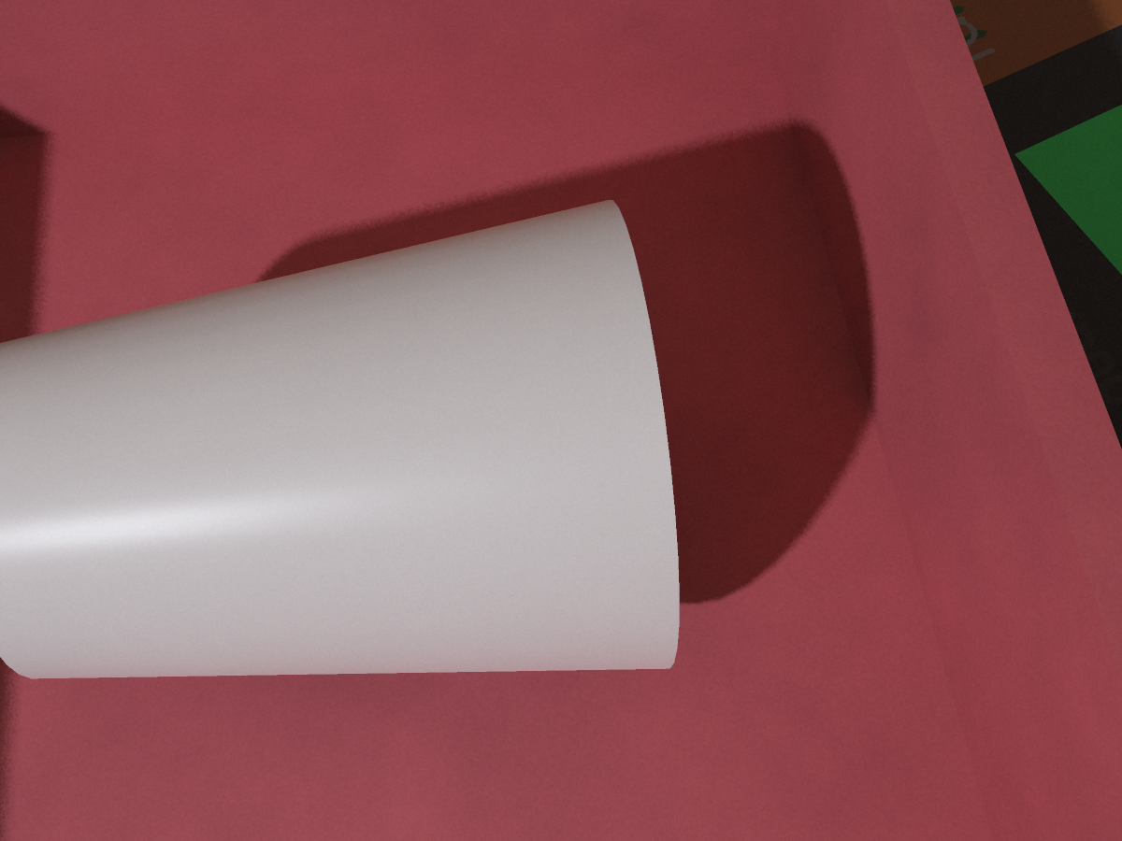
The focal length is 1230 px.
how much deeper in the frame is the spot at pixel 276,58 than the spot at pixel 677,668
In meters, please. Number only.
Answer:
0.053
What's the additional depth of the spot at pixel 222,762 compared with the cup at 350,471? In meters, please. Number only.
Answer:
0.055
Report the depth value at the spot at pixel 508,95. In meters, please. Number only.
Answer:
0.321
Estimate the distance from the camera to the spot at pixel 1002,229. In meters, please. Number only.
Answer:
0.213
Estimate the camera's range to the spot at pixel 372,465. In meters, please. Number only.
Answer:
0.187
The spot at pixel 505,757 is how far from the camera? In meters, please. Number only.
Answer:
0.243
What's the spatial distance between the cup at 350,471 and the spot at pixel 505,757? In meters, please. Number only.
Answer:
0.083
